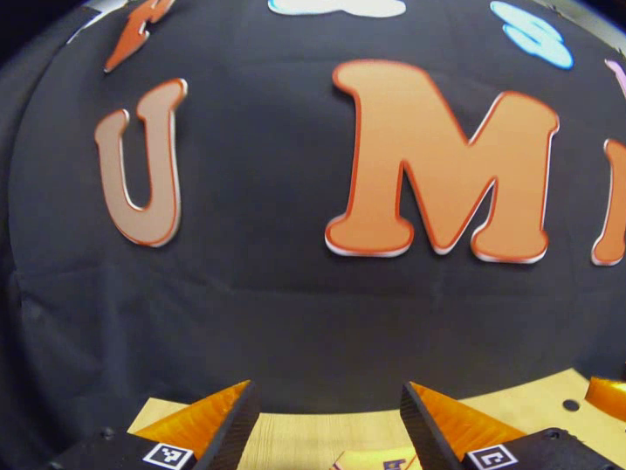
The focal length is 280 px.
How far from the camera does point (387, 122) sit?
32.1 cm

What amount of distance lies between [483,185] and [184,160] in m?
0.414

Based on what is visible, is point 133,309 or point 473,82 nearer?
point 473,82

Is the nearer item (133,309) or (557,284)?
(557,284)

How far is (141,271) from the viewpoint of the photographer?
1.372ft

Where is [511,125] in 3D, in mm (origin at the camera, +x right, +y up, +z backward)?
(275, 193, -299)

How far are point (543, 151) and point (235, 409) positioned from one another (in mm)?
498

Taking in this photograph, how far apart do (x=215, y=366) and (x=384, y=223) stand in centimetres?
39.7

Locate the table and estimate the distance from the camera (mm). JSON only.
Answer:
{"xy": [288, 449], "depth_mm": 367}

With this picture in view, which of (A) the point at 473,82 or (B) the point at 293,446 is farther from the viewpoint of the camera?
(B) the point at 293,446

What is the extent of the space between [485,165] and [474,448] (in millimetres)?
367

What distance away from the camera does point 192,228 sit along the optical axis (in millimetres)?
382

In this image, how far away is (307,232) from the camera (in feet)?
1.192

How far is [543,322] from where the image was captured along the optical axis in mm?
376

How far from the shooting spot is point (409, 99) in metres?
0.312

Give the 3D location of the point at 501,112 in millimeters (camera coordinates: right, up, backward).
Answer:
(260, 213, -297)

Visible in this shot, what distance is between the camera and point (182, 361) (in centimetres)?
43.4

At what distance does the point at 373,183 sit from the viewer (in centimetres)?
33.8
